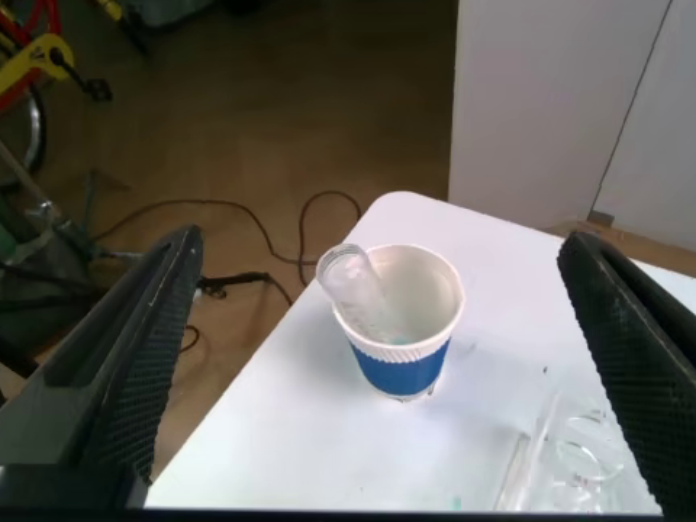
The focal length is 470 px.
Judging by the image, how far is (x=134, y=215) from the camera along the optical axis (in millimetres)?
1680

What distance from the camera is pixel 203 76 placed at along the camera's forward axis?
2.243m

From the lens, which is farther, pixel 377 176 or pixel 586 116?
pixel 377 176

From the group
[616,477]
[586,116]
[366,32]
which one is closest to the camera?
[616,477]

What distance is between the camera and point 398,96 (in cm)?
191.0

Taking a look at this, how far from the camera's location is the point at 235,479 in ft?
1.019

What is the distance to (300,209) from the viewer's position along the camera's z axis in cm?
157.4

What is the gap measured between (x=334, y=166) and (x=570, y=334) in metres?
1.418

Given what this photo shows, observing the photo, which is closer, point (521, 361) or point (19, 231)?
point (521, 361)

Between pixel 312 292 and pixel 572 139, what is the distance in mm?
969

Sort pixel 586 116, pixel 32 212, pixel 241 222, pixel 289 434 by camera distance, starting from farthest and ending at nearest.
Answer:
pixel 241 222
pixel 32 212
pixel 586 116
pixel 289 434

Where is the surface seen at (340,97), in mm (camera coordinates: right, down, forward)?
(-35, -684, 1962)

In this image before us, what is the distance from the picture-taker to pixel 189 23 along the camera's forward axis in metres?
2.649

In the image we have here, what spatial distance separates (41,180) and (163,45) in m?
1.079

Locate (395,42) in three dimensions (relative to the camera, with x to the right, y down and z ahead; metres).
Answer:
(0.219, -1.018, 2.184)

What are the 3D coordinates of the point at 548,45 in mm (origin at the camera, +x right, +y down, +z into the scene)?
(403, -432, 944)

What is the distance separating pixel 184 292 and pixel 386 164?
5.235 ft

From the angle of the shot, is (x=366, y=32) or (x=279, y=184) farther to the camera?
(x=366, y=32)

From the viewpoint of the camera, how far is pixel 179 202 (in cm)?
169.2

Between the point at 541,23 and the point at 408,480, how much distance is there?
3.021 feet

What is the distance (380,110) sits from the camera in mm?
1870

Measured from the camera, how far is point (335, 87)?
2016mm

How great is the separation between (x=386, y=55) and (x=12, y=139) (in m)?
1.708
